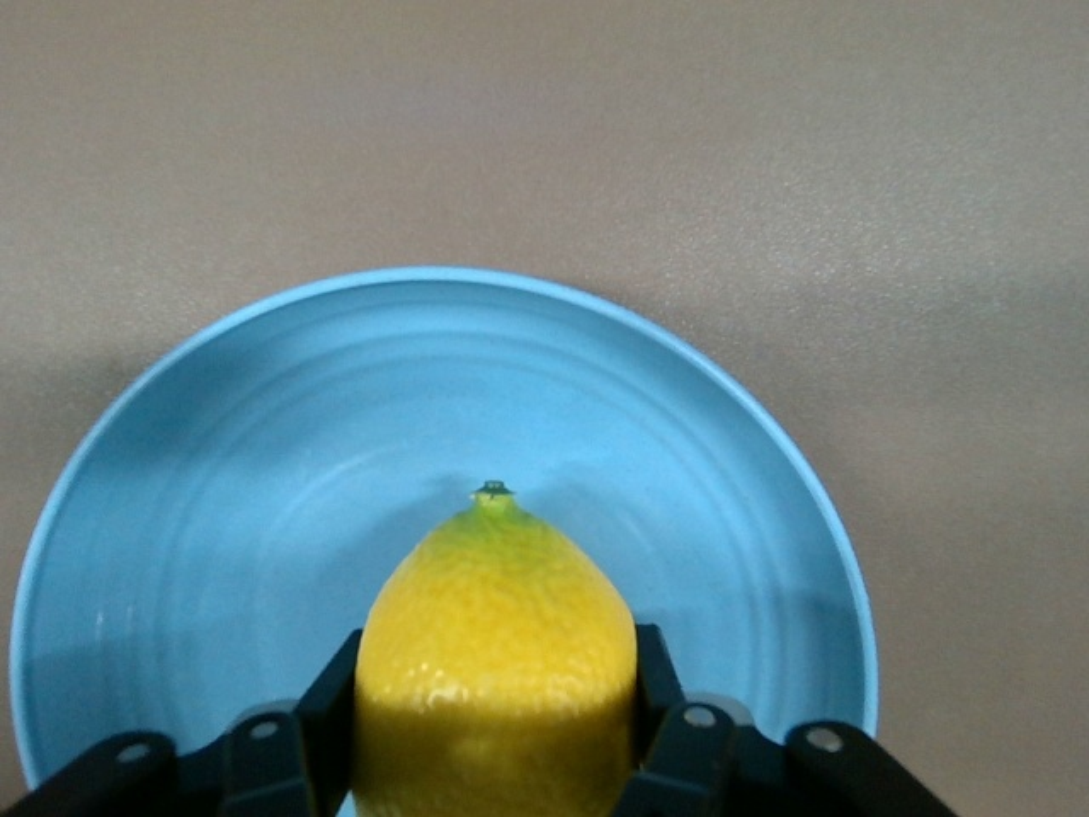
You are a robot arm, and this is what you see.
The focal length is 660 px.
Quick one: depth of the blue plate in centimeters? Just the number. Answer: 16.2
